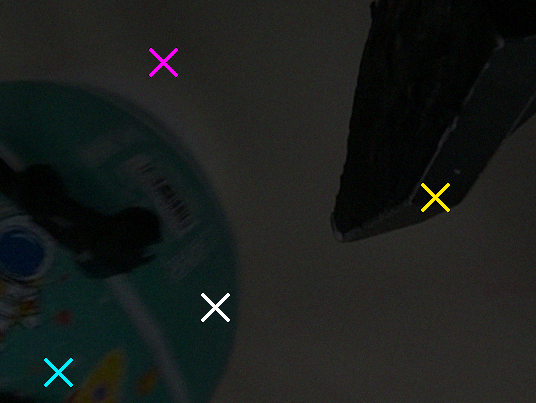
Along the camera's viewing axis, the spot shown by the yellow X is 7.6 cm out.
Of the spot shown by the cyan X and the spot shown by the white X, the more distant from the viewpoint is the spot shown by the white X.
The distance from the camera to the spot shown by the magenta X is 26.2 cm.
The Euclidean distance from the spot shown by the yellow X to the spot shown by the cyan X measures 14.6 cm.
